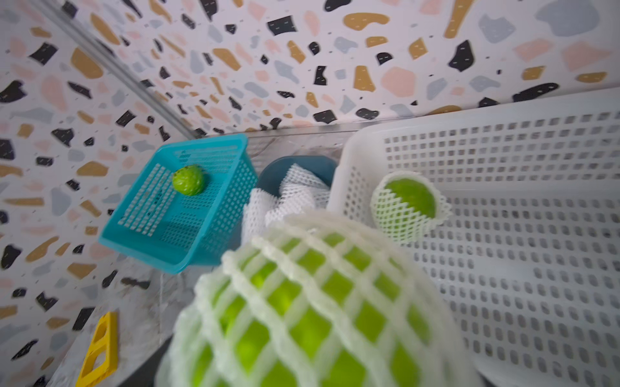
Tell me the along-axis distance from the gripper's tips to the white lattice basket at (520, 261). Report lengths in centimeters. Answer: The white lattice basket at (520, 261) is 12.0 cm ahead.
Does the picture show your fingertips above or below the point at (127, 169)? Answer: The fingertips appear below the point at (127, 169) in the picture.
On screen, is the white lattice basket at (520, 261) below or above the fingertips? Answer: In the image, the white lattice basket at (520, 261) is above the fingertips.
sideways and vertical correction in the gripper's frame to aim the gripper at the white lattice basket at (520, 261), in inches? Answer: The sideways and vertical offset from the gripper's axis to the white lattice basket at (520, 261) is 9.2 in to the right and 3.2 in down.
